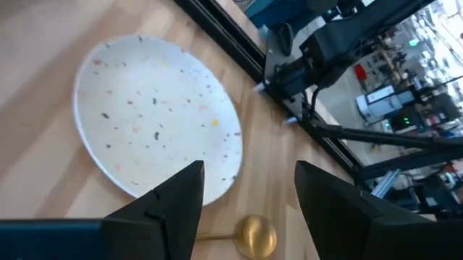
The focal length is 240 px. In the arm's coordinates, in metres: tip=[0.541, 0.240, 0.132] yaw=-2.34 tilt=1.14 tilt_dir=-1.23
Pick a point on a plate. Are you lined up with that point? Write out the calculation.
Plate: pixel (156, 115)
Spot straight below the gripper: (127, 225)
Gap right in the picture ≈ 0.002 m
Gap up in the picture ≈ 0.120 m
Picture right, in the arm's axes = (cos(yaw), sin(yaw)) = (cos(-2.34), sin(-2.34)) = (-0.696, -0.718)
Picture up, in the arm's axes = (-sin(yaw), cos(yaw)) = (0.718, -0.696)
Move = gap right × picture right + gap up × picture up = 0.002 × (-0.696, -0.718) + 0.120 × (0.718, -0.696) = (0.085, -0.085) m
Goal = tip + move = (0.541, 0.240) + (0.085, -0.085) = (0.626, 0.155) m
Distance to move = √(0.085² + (-0.085)²) = 0.120 m
Lined up (within 0.02 m)? 0.120 ≥ 0.02, so no
